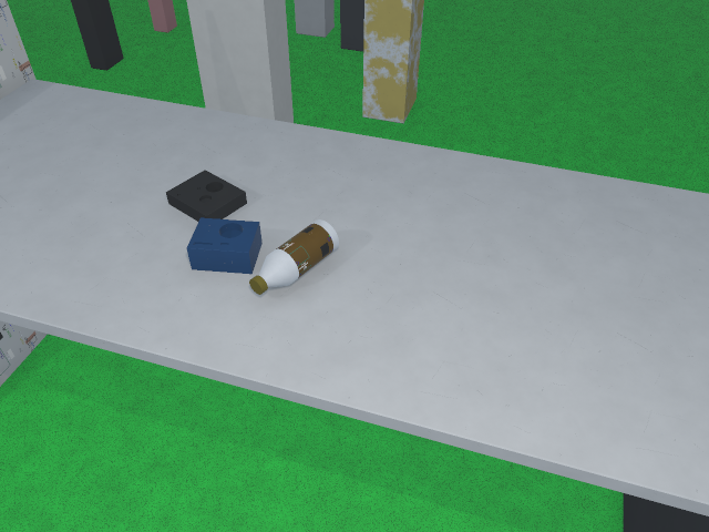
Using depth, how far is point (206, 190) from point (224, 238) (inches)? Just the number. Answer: 7
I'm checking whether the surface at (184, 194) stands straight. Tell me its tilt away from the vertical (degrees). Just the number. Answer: 89
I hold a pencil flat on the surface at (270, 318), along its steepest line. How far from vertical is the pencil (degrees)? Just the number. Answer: 90
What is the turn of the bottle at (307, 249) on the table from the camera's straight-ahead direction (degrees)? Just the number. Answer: 39
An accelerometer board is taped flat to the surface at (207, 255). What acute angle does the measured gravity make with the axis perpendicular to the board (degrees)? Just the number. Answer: 89
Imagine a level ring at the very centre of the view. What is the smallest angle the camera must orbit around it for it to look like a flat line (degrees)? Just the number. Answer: 43
